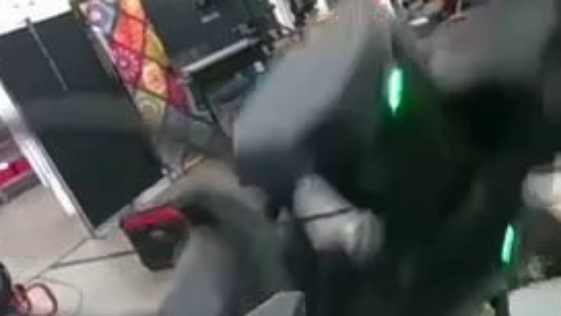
Measured from the camera, the closer of the point at x=238, y=46 and the point at x=378, y=164 is the point at x=378, y=164.
The camera is separated from the point at x=135, y=300 by 3.79 meters.
The point at x=112, y=174 is at a depth of 5.41 meters.
The camera depth at the point at x=151, y=257 is 4.12 meters.
The point at x=347, y=98 appears at a camera distance of 0.22 meters.
